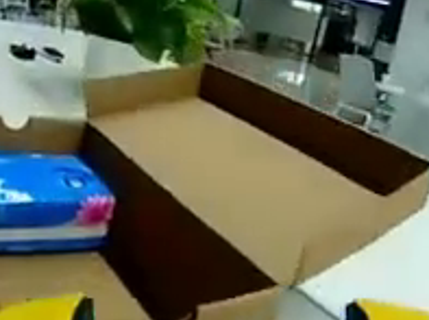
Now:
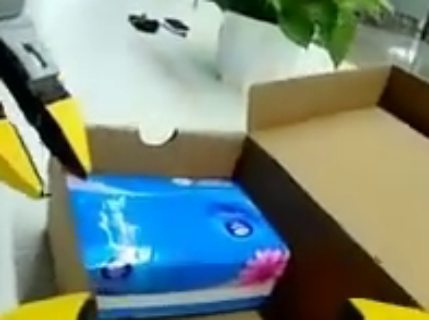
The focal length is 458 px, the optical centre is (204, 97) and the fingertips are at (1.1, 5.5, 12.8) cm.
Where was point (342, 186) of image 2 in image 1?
[165, 156]
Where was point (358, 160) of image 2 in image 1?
[180, 138]
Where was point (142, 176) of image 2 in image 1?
[6, 153]
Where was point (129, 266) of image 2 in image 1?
out of view
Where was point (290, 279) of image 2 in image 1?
[121, 224]
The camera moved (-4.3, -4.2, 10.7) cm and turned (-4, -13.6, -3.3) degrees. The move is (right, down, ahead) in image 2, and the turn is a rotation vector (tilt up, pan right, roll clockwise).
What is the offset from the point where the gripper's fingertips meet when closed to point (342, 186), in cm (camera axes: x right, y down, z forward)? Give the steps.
Match in image 1: (165, 156)
Lens distortion: too large to triangulate
Estimated depth ≈ 29.8 cm
Right of the camera ≈ 9.4 cm
Down from the camera ≈ 6.1 cm
From the fingertips = (right, down, depth) − fingertips = (9.4, 6.1, 29.8) − (1.1, 5.5, 12.8) = (8.3, 0.6, 17.0) cm
Is that point where the fingertips would close? no
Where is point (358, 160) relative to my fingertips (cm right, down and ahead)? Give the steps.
Match in image 1: (180, 138)
Lens distortion: too large to triangulate
Estimated depth ≈ 32.8 cm
Right of the camera ≈ 11.5 cm
Down from the camera ≈ 4.7 cm
From the fingertips = (right, down, depth) − fingertips = (11.5, 4.7, 32.8) − (1.1, 5.5, 12.8) = (10.4, -0.8, 20.0) cm
Is that point where the fingertips would close? no
